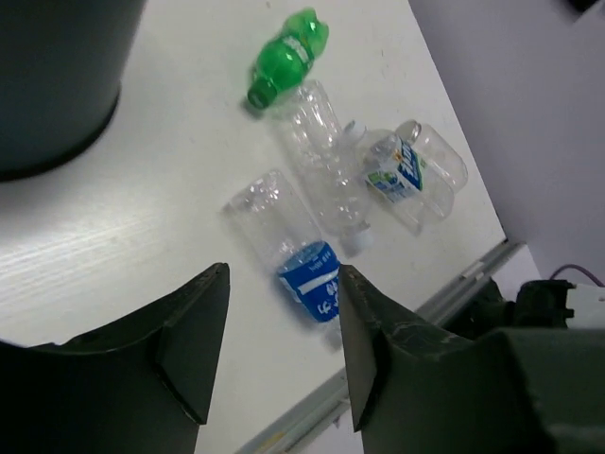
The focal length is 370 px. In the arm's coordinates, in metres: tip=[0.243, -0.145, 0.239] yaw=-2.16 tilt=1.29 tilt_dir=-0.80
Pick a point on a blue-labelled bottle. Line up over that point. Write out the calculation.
Blue-labelled bottle: pixel (276, 222)
Where the gripper would land: (138, 318)
Gap right in the image ≈ 0.138 m
Gap up in the image ≈ 0.117 m
Image right, in the arm's axes = (cos(yaw), sin(yaw)) = (cos(-2.16), sin(-2.16)) = (-0.556, -0.831)
Image up, in the arm's axes = (-sin(yaw), cos(yaw)) = (0.831, -0.556)
Move = gap right × image right + gap up × image up = 0.138 × (-0.556, -0.831) + 0.117 × (0.831, -0.556) = (0.020, -0.180) m
New position = tip + move = (0.243, -0.145) + (0.020, -0.180) = (0.263, -0.325) m
Length of the move = √(0.020² + (-0.180)²) = 0.181 m
Lined up before moving (within 0.02 m)? 0.181 ≥ 0.02, so no
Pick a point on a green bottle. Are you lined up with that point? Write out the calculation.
Green bottle: pixel (286, 57)
Where the gripper would land: (138, 318)
Gap right in the image ≈ 0.109 m
Gap up in the image ≈ 0.299 m
Image right, in the arm's axes = (cos(yaw), sin(yaw)) = (cos(-2.16), sin(-2.16)) = (-0.556, -0.831)
Image up, in the arm's axes = (-sin(yaw), cos(yaw)) = (0.831, -0.556)
Move = gap right × image right + gap up × image up = 0.109 × (-0.556, -0.831) + 0.299 × (0.831, -0.556) = (0.188, -0.257) m
New position = tip + move = (0.243, -0.145) + (0.188, -0.257) = (0.431, -0.402) m
Length of the move = √(0.188² + (-0.257)²) = 0.318 m
Lined up (within 0.02 m)? 0.318 ≥ 0.02, so no
